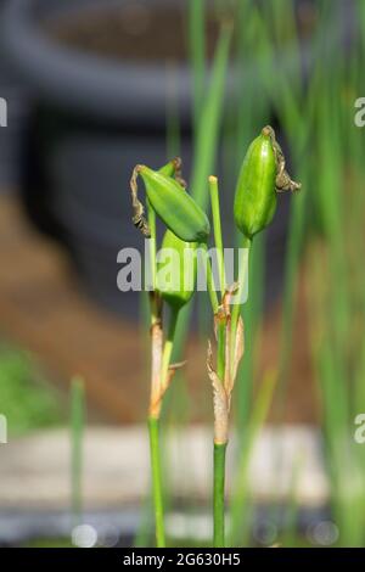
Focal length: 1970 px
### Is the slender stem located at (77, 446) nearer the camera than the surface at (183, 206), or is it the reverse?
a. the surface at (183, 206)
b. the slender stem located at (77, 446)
a. the surface at (183, 206)

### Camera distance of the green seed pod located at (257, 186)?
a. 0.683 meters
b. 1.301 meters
a. 0.683 meters

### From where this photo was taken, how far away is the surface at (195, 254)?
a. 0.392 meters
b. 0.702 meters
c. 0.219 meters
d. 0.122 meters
b. 0.702 meters

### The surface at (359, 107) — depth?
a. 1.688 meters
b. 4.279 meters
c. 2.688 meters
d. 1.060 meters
d. 1.060 meters

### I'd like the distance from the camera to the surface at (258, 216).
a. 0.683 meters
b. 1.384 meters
a. 0.683 meters

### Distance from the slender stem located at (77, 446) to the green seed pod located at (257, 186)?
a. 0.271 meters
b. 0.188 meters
a. 0.271 meters

